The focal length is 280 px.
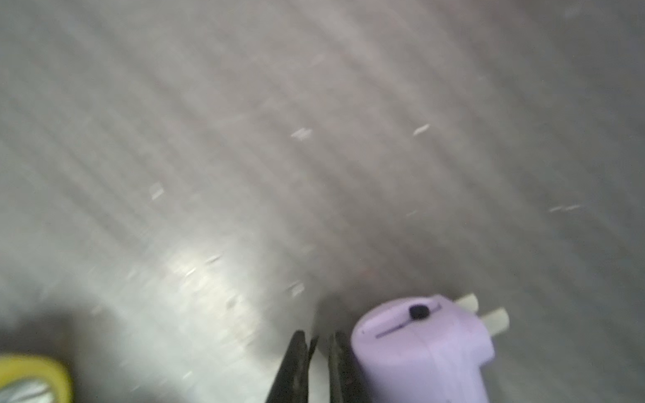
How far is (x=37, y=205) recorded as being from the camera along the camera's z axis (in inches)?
4.05

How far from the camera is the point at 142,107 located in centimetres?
9.8

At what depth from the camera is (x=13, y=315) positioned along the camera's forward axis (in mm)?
108

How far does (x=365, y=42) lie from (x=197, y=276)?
0.322 ft

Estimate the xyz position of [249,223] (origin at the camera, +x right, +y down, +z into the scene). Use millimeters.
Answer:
(-26, 7, 101)

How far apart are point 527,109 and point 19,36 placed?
180mm

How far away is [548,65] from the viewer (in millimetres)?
92

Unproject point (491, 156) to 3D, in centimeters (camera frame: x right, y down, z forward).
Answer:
(5.9, -1.5, 9.6)

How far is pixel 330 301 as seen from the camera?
10.4cm

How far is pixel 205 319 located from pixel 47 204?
0.07 meters

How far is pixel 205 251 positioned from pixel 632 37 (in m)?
0.16

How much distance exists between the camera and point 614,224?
98 millimetres

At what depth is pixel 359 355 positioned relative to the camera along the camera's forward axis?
92 millimetres

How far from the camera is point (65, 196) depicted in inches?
4.03

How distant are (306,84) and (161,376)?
0.377 ft

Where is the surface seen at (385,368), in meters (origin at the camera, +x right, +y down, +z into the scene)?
(0.019, 0.047, 0.087)

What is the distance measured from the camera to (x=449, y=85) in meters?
0.09

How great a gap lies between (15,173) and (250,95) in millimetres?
90
